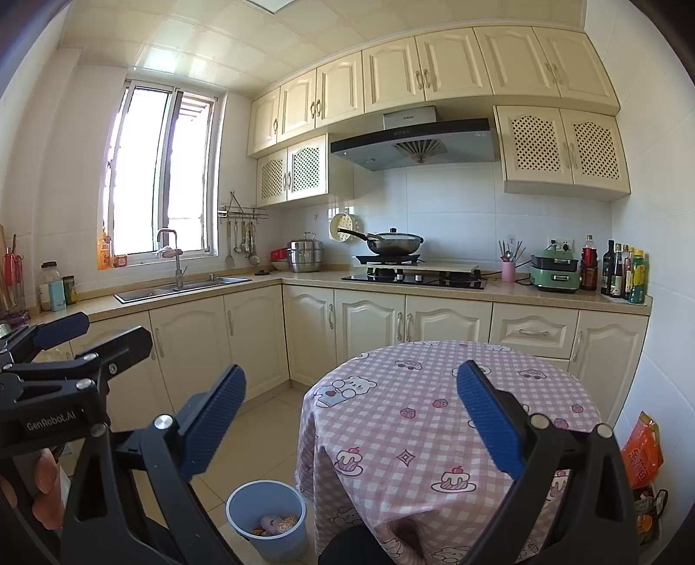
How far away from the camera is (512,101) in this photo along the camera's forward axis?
37.04 inches

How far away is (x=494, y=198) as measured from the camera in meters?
1.423

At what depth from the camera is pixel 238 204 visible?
76.37 inches

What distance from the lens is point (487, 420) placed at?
0.086 m

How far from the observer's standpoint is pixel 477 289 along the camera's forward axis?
1.113 m

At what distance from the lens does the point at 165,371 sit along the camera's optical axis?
3.338 ft

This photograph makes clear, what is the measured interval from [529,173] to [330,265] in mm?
1597

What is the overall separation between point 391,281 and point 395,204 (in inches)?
28.42

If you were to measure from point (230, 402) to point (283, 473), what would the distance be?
122.9cm

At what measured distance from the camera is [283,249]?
2122mm

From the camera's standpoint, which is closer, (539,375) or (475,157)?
(539,375)

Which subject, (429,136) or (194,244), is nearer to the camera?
(429,136)

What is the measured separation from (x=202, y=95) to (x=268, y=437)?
2548 mm

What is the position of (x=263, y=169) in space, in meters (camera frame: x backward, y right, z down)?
(-2.010, -0.729, -1.023)

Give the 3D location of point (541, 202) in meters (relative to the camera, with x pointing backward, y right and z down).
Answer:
(-1.260, 1.169, -0.537)

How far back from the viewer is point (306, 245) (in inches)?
76.44

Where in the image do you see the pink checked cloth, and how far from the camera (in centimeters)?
(435, 413), 40.9 centimeters

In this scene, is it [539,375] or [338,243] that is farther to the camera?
[338,243]

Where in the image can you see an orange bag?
[643,452]
